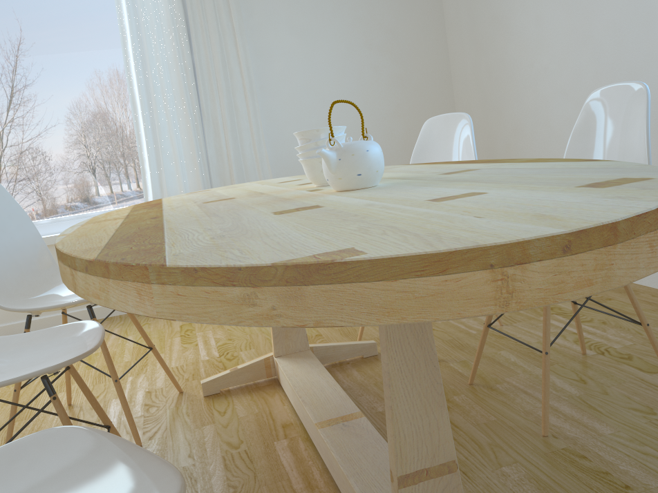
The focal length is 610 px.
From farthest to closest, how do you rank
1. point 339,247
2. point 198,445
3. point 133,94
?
point 133,94 > point 198,445 > point 339,247

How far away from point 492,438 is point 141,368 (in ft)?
5.28

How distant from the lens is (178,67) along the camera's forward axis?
3564 mm

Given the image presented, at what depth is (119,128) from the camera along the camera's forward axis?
146 inches

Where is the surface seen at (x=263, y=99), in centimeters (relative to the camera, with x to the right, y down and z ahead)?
(-42, -93, 383)

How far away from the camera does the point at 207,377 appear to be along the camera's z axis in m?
2.47

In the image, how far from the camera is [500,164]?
1.54 metres

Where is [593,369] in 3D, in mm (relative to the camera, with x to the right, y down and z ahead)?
(857, 396, 2012)

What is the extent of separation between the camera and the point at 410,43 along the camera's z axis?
4.04 m

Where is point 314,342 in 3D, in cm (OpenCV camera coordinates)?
(-6, 42, 269)

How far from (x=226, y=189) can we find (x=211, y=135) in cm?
151

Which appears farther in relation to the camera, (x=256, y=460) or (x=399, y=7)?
(x=399, y=7)

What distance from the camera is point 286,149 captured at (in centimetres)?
391

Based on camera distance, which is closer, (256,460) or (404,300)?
(404,300)

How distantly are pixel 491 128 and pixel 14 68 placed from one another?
2.89 metres

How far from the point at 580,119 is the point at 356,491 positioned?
1.35 m

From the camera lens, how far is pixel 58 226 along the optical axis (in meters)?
3.67

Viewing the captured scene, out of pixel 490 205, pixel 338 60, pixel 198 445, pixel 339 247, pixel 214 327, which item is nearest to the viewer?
pixel 339 247

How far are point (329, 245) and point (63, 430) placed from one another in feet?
1.75

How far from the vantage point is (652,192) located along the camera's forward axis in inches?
28.5

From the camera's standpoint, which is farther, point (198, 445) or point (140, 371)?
point (140, 371)

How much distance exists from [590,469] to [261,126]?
2.83 metres

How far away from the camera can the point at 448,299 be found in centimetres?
57
